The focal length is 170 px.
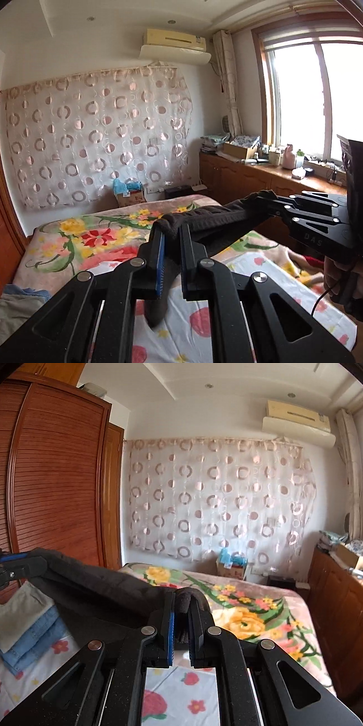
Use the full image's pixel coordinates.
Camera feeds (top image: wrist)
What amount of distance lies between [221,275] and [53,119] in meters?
1.87

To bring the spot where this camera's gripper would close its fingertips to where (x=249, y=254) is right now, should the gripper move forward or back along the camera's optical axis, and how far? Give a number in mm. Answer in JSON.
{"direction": "forward", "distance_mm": 305}

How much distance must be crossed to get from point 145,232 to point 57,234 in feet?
1.93

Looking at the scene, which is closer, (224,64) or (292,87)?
(292,87)

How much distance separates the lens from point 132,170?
1797mm

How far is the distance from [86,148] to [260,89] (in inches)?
74.11

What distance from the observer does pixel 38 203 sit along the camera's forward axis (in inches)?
55.01

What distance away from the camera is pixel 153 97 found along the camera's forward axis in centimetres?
167.0

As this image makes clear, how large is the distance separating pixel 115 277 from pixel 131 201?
5.440ft

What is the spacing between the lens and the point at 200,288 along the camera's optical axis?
0.06 meters

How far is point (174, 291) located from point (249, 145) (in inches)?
62.52

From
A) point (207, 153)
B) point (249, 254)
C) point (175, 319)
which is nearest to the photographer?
point (175, 319)

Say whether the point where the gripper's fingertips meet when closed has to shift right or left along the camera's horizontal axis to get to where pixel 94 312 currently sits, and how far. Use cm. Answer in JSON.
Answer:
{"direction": "left", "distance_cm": 2.9}

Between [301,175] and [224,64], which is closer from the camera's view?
[301,175]

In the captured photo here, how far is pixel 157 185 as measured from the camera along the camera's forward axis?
1.96 metres

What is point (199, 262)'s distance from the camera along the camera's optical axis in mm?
74

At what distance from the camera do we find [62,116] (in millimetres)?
1319

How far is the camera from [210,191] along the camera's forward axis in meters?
2.09

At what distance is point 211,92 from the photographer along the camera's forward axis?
1940 mm

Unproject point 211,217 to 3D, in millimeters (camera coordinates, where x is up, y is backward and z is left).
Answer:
(-32, -153, -27)

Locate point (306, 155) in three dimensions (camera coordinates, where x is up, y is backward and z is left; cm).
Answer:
(26.2, -130.3, -118.0)

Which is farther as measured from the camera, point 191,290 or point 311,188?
point 311,188

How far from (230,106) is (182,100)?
0.53 m

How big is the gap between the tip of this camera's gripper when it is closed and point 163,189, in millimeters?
1879

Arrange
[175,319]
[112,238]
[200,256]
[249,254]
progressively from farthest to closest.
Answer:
1. [112,238]
2. [249,254]
3. [175,319]
4. [200,256]

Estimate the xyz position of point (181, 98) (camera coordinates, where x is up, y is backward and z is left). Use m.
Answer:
(0.941, -1.802, -0.011)

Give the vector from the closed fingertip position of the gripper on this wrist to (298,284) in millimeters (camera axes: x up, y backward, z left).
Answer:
(-209, -170, -304)
